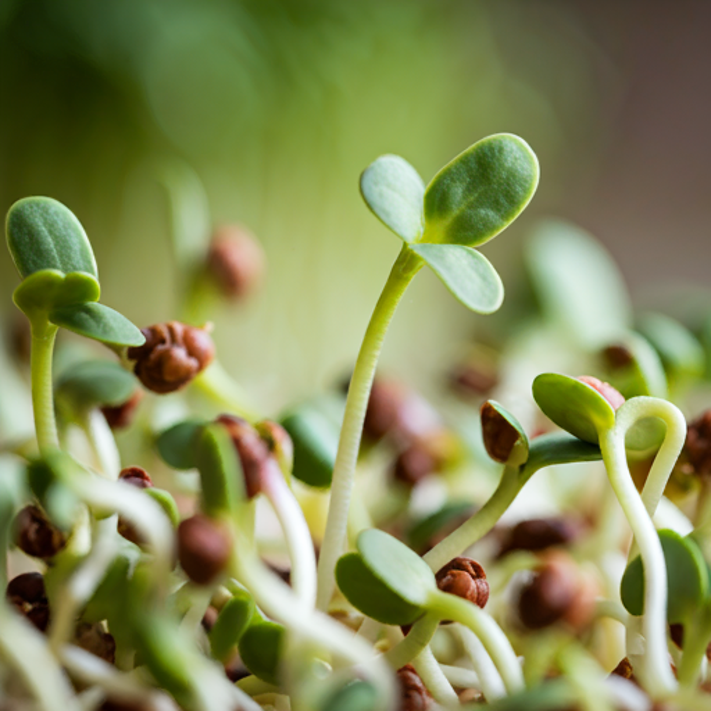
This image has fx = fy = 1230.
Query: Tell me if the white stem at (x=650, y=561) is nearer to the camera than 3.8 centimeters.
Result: No.
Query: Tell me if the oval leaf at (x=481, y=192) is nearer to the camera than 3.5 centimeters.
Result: No.
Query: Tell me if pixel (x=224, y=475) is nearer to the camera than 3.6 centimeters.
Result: No.
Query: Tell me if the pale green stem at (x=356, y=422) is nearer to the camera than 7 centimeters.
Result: Yes.
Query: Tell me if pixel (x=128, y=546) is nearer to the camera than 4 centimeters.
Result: No.
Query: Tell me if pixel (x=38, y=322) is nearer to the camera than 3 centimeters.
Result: No.
